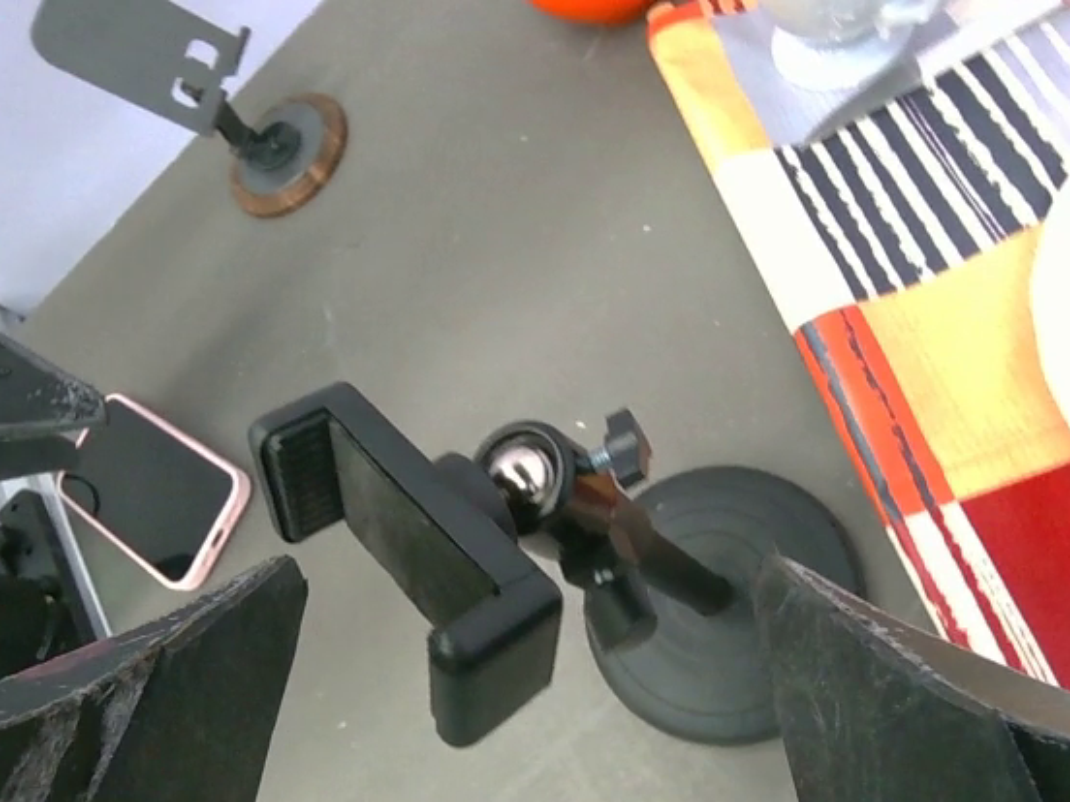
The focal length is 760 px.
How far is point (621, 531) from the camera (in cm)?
18.8
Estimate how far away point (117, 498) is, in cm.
46.1
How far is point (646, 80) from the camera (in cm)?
40.7
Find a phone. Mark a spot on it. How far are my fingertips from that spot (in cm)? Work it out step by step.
Where the fingertips would meet: at (529, 574), depth: about 14.9 cm
Phone: at (157, 493), depth: about 44.9 cm
Forward = object depth - fingertip depth = 44.9 - 14.9 = 30.0 cm
Right of the fingertips: about -22.8 cm
Down from the fingertips: about -0.7 cm
Straight-line distance = sqrt(forward^2 + right^2 + down^2) = sqrt(30.0^2 + (-22.8)^2 + (-0.7)^2) = 37.7 cm
